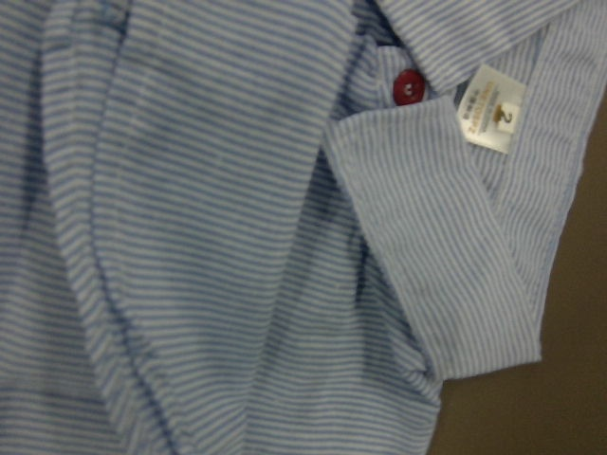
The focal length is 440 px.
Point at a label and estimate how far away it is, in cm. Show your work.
Position in the image: (489, 106)
Edges: (478, 144), (502, 74)
Size in the image = sqrt((502 - 478)**2 + (144 - 74)**2) = 74 px
True size ~ 2.5 cm
Distance from the camera = focal length * true size / size in the image = 440 * 2.5 / 74 = 14.9 cm
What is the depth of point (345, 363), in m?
0.15
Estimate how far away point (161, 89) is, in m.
0.12
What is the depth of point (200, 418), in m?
0.13
